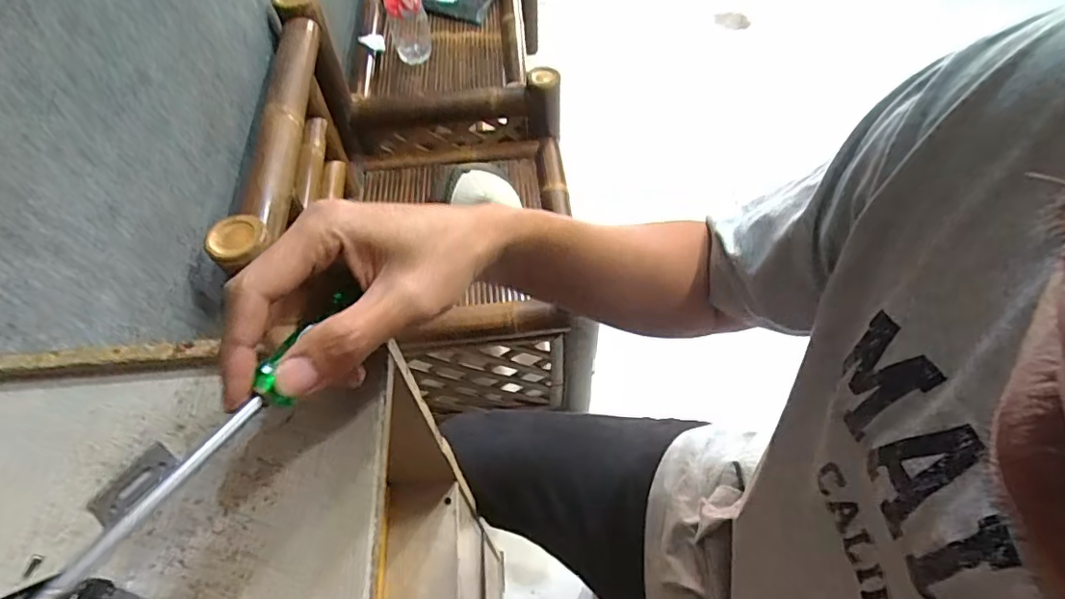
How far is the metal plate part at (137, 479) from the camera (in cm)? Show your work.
Endpoints: (96, 518), (169, 449)
True size ≈ 5.0 cm
Apparent size = √((169 - 96)² + (518 - 449)²) = 100 px
Focal length ≈ 560 px
Depth = focal length · true size / apparent size = 560 · 5.0 / 100 = 28.0 cm
